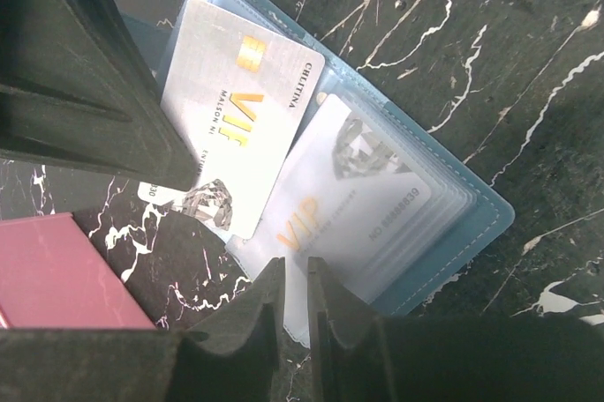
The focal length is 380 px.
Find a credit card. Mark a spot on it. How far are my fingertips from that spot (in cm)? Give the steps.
Where the fingertips would meet: at (280, 260), depth ≈ 14.9 cm
Credit card: at (244, 74), depth ≈ 14.6 cm
Ahead = object depth - fingertip depth = 14.6 - 14.9 = -0.3 cm
Right of the fingertips ≈ -1.4 cm
Down from the fingertips ≈ -7.2 cm
Total distance = √(ahead² + right² + down²) = √((-0.3)² + (-1.4)² + (-7.2)²) = 7.3 cm
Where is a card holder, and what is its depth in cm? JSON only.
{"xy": [464, 215], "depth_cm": 12.4}
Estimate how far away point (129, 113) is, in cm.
14.2
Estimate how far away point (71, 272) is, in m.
0.253
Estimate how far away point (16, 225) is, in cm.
26.0
